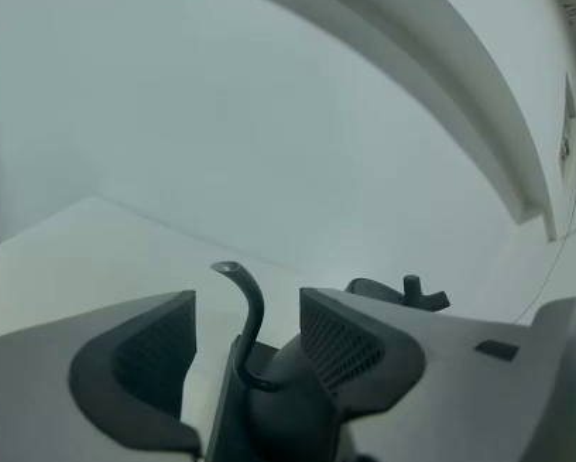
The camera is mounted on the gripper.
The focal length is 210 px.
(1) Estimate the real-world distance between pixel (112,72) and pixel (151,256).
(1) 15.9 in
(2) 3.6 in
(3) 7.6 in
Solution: (1)
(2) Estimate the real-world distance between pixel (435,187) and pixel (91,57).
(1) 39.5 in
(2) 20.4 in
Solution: (1)
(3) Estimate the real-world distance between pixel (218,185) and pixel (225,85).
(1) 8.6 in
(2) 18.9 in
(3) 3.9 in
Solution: (1)
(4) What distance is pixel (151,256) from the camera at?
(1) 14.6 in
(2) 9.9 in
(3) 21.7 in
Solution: (1)
